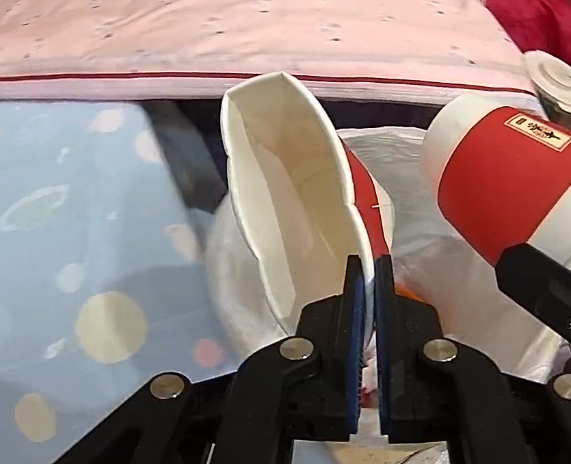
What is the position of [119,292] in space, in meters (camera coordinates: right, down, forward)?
(-0.117, 0.045, 0.277)

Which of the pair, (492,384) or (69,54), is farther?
(69,54)

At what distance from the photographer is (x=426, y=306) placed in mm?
96

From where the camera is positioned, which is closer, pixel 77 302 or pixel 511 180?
pixel 511 180

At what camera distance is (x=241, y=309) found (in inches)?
9.79

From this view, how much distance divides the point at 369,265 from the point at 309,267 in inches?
1.25

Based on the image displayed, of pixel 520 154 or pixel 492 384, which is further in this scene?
pixel 520 154

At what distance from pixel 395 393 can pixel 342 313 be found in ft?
0.086

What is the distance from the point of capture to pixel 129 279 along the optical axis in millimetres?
282

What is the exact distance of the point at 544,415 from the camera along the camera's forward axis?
6.1 centimetres

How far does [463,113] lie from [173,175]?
26.3cm

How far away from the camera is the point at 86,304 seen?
27.1 cm

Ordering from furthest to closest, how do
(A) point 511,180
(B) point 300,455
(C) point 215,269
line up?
1. (C) point 215,269
2. (B) point 300,455
3. (A) point 511,180

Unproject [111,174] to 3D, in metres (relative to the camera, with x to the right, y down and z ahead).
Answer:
(-0.149, -0.042, 0.332)

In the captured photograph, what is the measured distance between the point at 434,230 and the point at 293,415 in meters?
0.351

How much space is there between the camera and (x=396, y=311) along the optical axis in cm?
9.5

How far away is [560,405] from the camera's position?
57 mm

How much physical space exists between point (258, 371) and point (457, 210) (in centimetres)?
10.9

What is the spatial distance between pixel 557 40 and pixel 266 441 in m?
0.833

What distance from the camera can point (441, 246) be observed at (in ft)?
1.318

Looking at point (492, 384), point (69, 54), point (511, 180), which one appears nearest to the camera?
point (492, 384)

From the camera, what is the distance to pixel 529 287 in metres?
0.112

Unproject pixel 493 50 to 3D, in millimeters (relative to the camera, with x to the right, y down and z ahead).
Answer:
(218, -189, 376)
